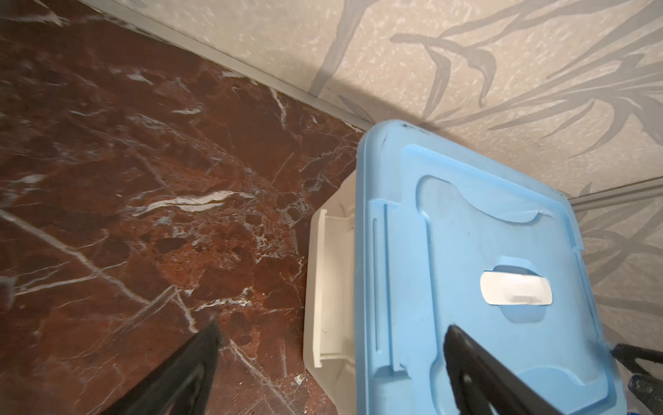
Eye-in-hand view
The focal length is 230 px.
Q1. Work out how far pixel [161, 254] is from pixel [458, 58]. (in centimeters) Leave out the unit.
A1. 45.0

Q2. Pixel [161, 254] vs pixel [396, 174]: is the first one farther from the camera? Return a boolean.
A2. true

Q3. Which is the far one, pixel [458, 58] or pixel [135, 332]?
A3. pixel [458, 58]

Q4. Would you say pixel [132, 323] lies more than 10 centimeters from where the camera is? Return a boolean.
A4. true

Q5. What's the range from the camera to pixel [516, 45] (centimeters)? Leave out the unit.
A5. 31.5

